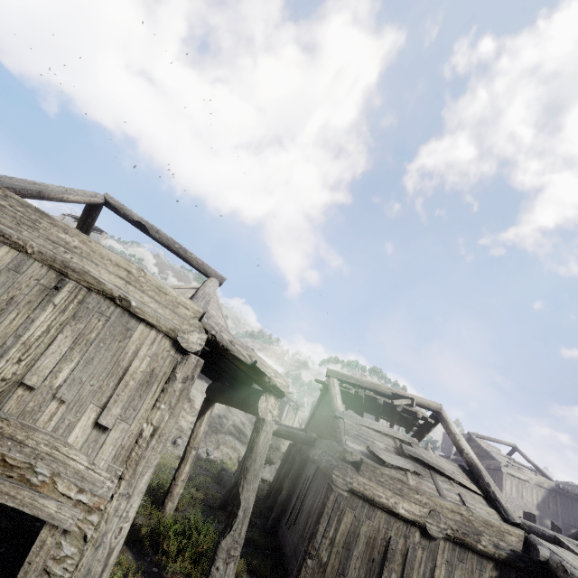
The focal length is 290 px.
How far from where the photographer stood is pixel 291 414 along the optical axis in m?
37.2

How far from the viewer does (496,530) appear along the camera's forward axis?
7.32m

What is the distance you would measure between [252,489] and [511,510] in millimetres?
7446

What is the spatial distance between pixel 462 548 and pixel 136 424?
8.32 meters

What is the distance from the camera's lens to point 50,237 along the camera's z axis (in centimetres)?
496

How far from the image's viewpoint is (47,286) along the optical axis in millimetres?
4766

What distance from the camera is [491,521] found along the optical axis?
7.40m

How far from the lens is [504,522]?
758 cm

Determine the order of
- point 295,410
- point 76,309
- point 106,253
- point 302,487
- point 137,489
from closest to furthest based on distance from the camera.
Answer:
point 137,489
point 76,309
point 106,253
point 302,487
point 295,410

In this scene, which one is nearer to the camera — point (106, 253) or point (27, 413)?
point (27, 413)

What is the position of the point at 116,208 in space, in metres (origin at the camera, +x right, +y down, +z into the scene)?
(-6.01, -2.83, 10.10)

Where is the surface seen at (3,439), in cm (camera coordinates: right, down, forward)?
(-396, 208, 400)

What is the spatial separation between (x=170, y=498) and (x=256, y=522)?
14.8 ft

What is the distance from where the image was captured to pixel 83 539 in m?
4.12

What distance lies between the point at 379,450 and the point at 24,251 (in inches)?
370

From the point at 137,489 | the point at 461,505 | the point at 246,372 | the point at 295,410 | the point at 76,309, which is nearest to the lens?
the point at 137,489

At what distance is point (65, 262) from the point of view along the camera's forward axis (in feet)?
16.1

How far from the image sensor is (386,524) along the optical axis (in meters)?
7.19

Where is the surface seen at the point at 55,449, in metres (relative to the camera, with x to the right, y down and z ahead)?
(-3.41, 2.34, 4.22)

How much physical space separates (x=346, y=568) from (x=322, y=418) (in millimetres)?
5545

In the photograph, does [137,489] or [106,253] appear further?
[106,253]

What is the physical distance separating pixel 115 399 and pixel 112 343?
0.93 m

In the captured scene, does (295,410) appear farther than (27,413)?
Yes
